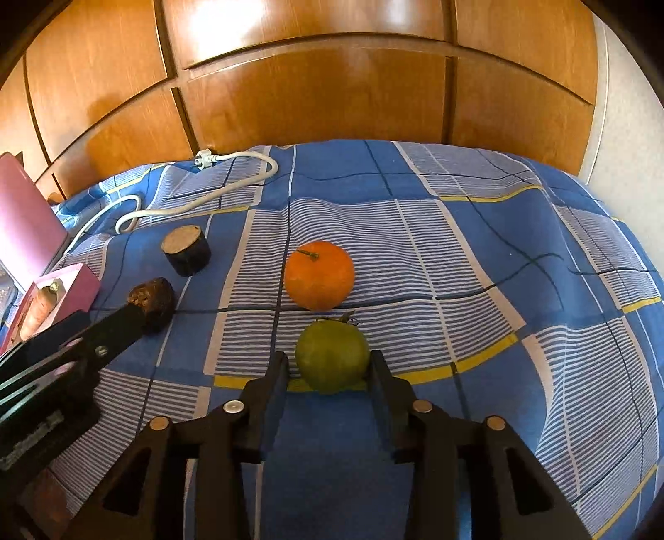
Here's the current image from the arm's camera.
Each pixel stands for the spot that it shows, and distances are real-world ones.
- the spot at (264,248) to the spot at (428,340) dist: 133 mm.
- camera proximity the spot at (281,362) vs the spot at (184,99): The spot at (281,362).
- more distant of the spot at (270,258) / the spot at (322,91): The spot at (322,91).
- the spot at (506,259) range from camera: 156 mm.
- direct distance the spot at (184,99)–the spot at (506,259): 442 mm.
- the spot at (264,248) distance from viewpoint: 190 mm.
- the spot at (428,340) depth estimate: 128 mm.
